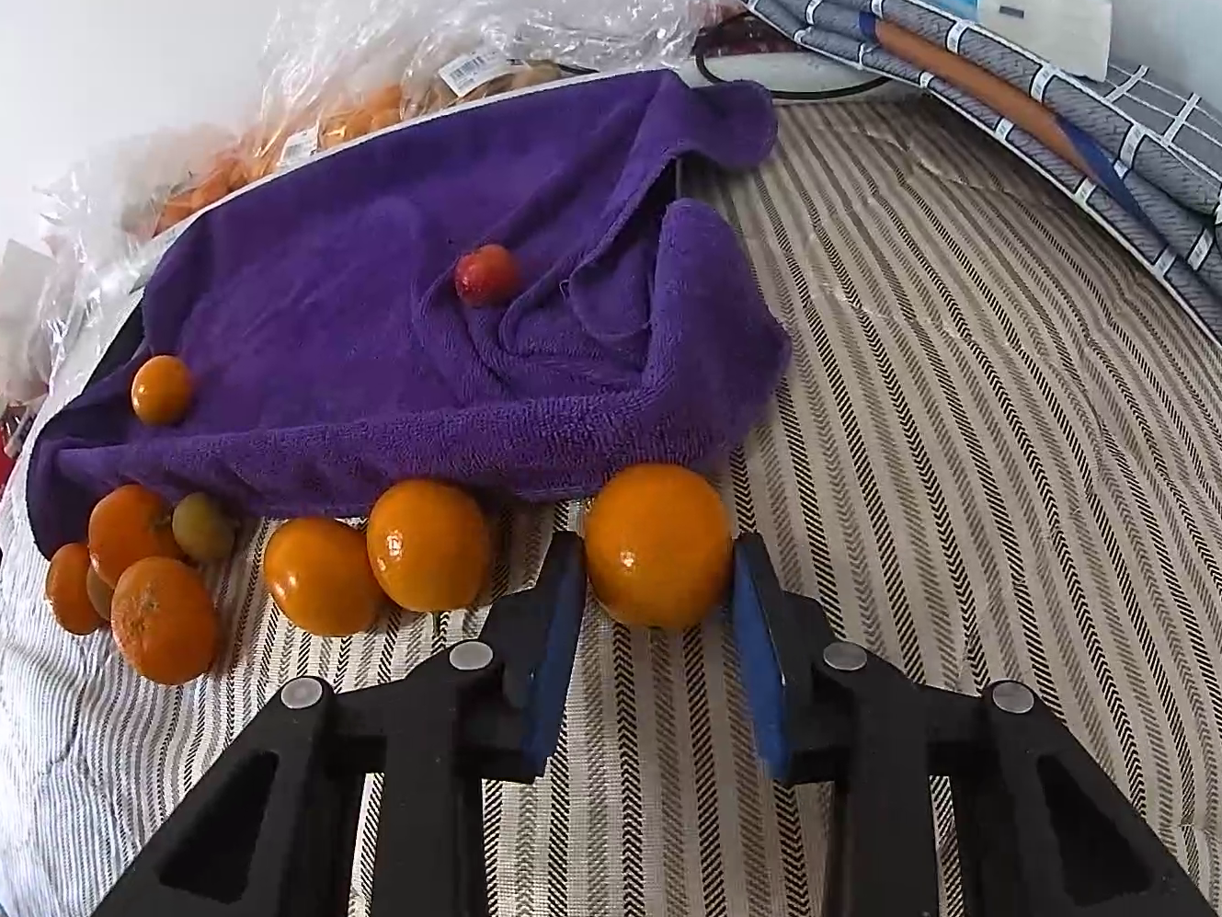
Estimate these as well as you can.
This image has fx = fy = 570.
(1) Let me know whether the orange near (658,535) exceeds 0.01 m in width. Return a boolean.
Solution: True
